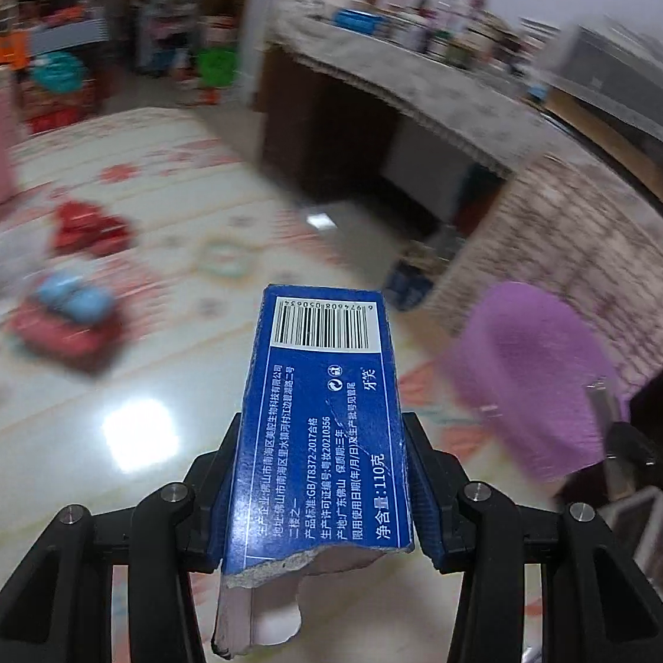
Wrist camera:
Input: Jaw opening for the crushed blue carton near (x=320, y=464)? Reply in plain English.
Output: Somewhere near 1.7 in.
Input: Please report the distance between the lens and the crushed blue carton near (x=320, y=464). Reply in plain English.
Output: The crushed blue carton near (x=320, y=464) sits about 3.4 in away.
